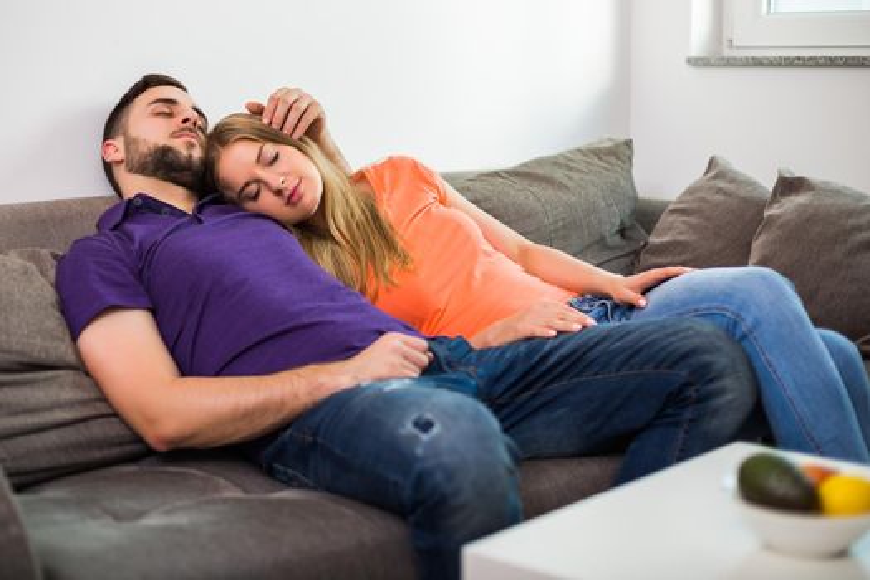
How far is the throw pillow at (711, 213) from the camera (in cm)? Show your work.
Edges: (638, 268), (768, 190)
Actual span ≈ 34.0 cm
Span in pixels = √((768 - 638)² + (268 - 190)²) = 152 px
Focal length ≈ 1420 px
Depth = focal length × actual span / span in pixels = 1420 × 34.0 / 152 = 317.6 cm
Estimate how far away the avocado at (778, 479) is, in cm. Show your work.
Edges: (737, 476), (817, 493)
Actual span ≈ 9.6 cm
Span in pixels = √((817 - 737)² + (493 - 476)²) = 82 px
Depth = focal length × actual span / span in pixels = 1420 × 9.6 / 82 = 166.2 cm
